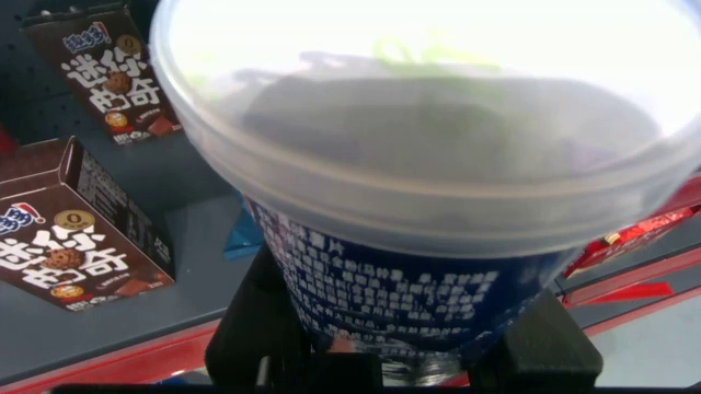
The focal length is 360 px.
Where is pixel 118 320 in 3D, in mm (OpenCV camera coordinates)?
(-197, 106, 309)

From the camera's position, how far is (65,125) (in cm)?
43.2

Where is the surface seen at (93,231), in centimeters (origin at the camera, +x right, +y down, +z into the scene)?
(-17.0, 2.3, 24.0)

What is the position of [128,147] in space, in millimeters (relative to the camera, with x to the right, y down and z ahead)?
(-261, -59, 429)

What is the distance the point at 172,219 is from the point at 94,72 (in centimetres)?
16.1

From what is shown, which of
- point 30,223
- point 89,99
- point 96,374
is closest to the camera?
point 30,223

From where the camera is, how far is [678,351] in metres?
1.124

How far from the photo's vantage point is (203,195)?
1.259 ft

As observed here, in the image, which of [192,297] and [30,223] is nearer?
[30,223]

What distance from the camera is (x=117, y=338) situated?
300 millimetres

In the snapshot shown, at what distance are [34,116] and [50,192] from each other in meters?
0.297

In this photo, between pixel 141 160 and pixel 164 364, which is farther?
pixel 141 160

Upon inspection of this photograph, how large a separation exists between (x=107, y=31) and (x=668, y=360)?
1576 mm

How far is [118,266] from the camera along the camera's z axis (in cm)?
27.9

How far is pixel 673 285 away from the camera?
107.6 centimetres

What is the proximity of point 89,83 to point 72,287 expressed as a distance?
0.205m

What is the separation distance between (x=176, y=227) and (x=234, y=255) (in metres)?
0.074

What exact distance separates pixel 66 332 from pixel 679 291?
149.3cm

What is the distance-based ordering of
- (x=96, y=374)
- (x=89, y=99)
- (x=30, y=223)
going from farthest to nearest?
(x=89, y=99), (x=96, y=374), (x=30, y=223)

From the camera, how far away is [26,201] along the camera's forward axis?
20.5 cm

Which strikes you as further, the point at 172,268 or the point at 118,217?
the point at 172,268

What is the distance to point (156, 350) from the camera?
0.300 m

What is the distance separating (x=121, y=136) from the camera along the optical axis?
1.379 feet
